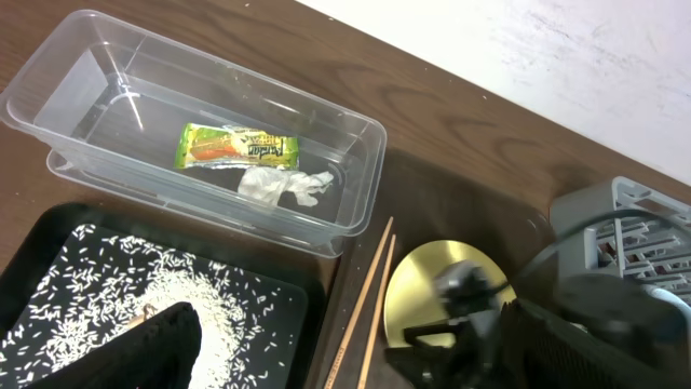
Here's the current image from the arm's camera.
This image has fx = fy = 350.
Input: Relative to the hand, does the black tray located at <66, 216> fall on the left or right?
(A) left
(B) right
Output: A
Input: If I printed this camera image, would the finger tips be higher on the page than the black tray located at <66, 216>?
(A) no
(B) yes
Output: A
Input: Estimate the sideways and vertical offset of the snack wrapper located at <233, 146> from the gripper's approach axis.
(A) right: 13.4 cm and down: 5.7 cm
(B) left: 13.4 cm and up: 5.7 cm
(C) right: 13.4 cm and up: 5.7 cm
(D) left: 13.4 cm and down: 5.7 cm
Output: D
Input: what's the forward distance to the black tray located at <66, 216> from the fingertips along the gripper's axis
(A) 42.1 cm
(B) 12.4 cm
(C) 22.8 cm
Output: C
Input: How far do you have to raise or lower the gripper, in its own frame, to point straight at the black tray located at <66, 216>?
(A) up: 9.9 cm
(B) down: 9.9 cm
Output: B
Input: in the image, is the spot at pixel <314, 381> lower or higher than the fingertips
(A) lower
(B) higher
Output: A
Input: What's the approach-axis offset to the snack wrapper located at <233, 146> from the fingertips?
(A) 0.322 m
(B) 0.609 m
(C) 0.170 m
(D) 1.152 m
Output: A
